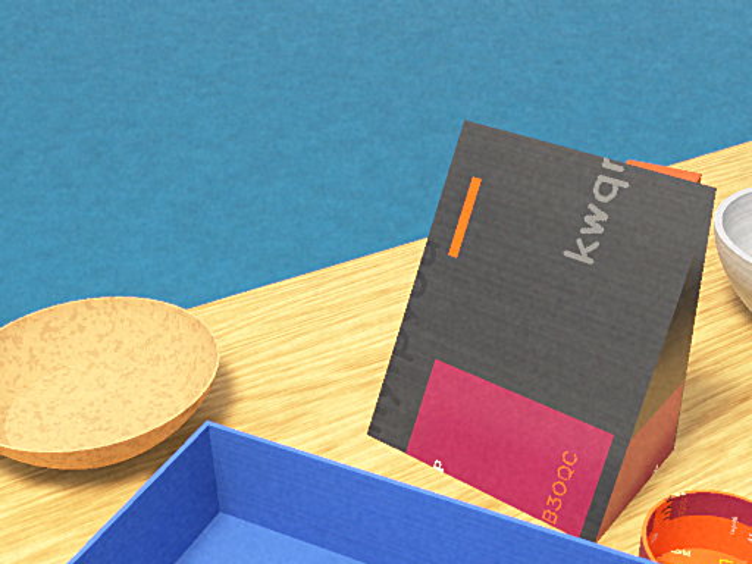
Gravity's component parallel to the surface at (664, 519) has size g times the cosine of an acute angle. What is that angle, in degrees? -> 0
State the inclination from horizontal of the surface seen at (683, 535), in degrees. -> 89
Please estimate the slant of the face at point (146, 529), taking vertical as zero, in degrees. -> 0
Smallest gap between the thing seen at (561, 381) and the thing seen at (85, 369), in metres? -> 0.07
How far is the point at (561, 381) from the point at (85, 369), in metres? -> 0.22
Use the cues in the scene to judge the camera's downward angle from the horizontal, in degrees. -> 31
